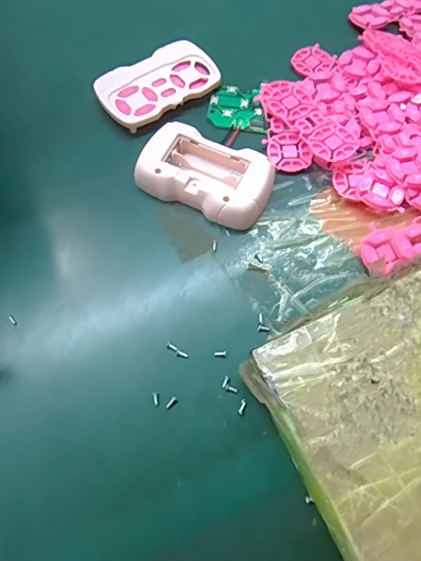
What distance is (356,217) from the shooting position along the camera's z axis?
28.4 cm

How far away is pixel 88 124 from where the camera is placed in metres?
0.315

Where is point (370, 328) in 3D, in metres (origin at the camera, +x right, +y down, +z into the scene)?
(0.084, 0.025, 0.224)

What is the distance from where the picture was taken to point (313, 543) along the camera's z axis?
0.668 ft

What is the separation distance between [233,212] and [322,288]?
0.072 meters

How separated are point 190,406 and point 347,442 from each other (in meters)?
0.081

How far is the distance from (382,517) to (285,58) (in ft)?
1.071

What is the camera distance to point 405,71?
31.4 centimetres

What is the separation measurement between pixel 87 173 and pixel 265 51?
0.180 metres

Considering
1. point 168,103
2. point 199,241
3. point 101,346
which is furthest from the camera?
point 168,103

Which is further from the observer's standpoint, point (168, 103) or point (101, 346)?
point (168, 103)

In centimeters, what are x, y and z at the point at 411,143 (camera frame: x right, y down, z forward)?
(13.8, -9.5, 29.4)

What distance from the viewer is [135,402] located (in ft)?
0.748

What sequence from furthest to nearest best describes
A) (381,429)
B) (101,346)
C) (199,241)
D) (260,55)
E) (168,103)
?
(260,55), (168,103), (199,241), (101,346), (381,429)

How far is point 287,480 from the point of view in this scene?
215 mm

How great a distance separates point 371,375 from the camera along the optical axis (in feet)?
0.703

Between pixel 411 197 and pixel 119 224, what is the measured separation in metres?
0.193

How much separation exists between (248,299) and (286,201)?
0.077 metres

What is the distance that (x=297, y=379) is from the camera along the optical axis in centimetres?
21.2

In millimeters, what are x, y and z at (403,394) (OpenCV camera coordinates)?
(95, 56, 211)

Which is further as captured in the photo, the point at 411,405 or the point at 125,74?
the point at 125,74

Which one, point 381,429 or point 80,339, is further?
point 80,339

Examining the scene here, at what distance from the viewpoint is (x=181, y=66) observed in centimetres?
32.3
